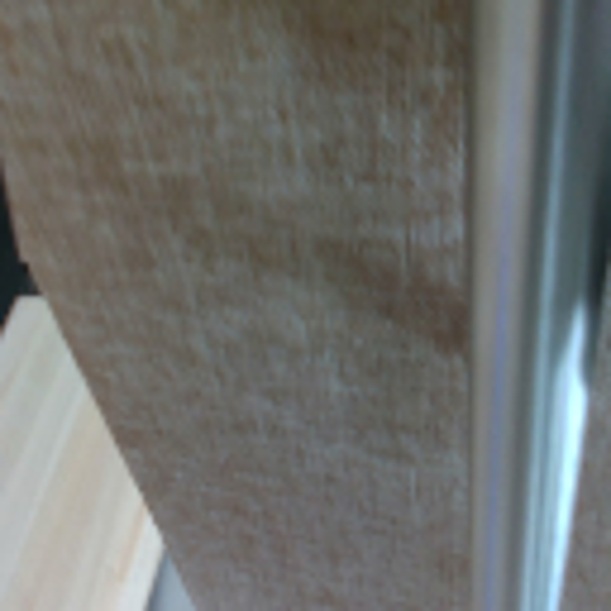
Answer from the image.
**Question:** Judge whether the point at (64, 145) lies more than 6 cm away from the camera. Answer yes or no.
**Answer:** Yes

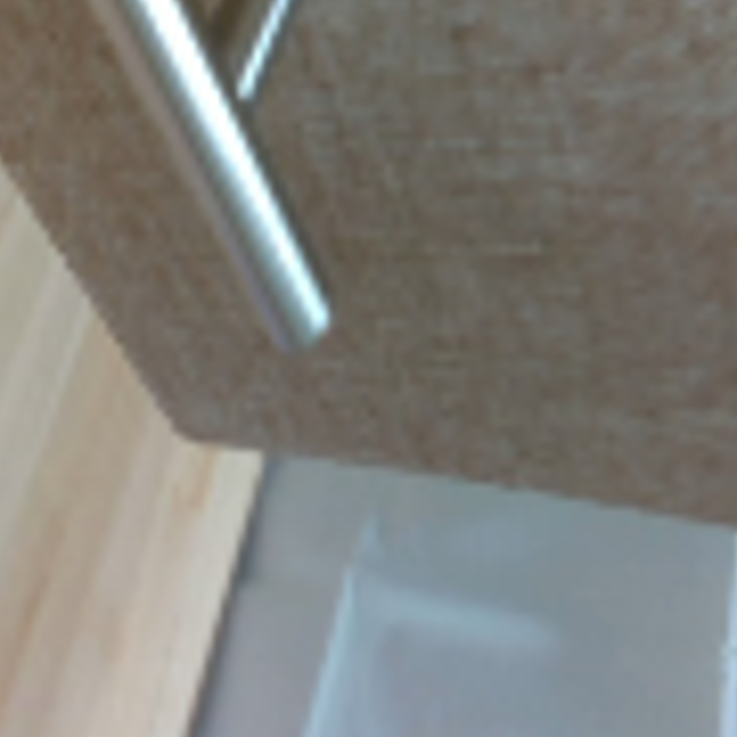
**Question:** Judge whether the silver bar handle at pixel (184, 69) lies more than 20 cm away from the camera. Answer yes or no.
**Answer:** No

